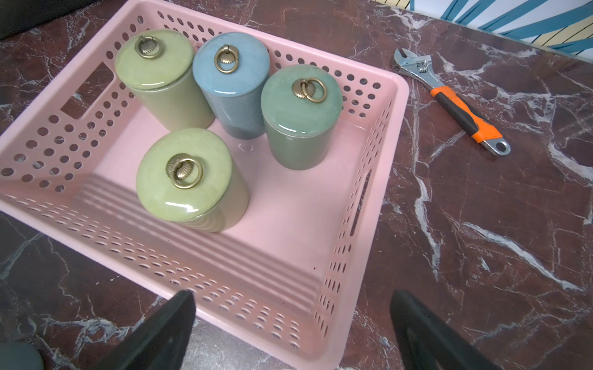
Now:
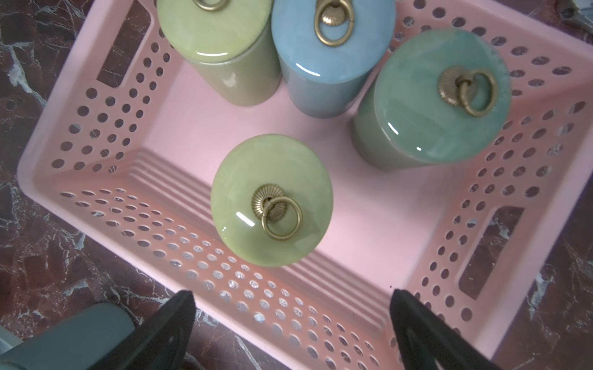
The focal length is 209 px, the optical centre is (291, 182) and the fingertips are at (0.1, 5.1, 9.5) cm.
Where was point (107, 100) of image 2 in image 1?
[66, 127]
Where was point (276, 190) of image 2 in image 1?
[185, 156]
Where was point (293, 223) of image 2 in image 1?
[195, 176]
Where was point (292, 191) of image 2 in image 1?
[196, 156]
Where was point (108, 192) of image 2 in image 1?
[51, 205]
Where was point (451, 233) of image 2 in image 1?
[348, 207]
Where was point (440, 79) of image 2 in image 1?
[293, 86]
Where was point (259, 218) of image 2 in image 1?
[169, 176]
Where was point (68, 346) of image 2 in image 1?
out of view
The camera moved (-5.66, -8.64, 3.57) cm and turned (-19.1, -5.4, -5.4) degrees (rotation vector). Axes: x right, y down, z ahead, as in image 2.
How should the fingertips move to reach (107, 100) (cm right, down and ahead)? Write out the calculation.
Same point in image 1: (66, 127)
Lens distortion: small
Without the rotation = (66, 127) rotated by (19.1, 5.4, 5.4) degrees = (81, 29)
Parallax in y = 29 - 100 = -71 px
Pixels from centre = 29 - 182 = -153 px
Depth = (focal length * move down - pixels from centre * move ahead) / parallax = (209 * (-8.64) - (-153) * 3.57) / (-71) = (-1805.76 - (-546.21)) / (-71) = -1259.55 / (-71) = 17.7 cm
Right of the camera ≈ -15.6 cm
Down from the camera ≈ -6.5 cm
Offset = (right, down, depth) - fingertips = (-15.6, -6.5, 17.7) - (0.1, 5.1, 9.5) = (-15.7, -11.6, 8.2) cm
If I closed now, would that point be between the fingertips? no
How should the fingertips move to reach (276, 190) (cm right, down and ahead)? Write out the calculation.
Same point in image 1: (185, 156)
Lens distortion: small
Without the rotation = (185, 156) rotated by (19.1, 5.4, 5.4) degrees = (205, 72)
Parallax in y = 72 - 190 = -118 px
Pixels from centre = 72 - 182 = -110 px
Depth = (focal length * move down - pixels from centre * move ahead) / parallax = (209 * (-8.64) - (-110) * 3.57) / (-118) = (-1805.76 - (-392.7)) / (-118) = -1413.06 / (-118) = 12.0 cm
Right of the camera = (x - centre x) * depth / focal length = (276 - 291) * 12.0 / 209 = -0.9 cm
Down from the camera = (y - centre y) * depth / focal length = (190 - 182) * 12.0 / 209 = 0.5 cm
Offset = (right, down, depth) - fingertips = (-0.9, 0.5, 12.0) - (0.1, 5.1, 9.5) = (-1.0, -4.6, 2.5) cm
If I closed now, would that point be between the fingertips? no
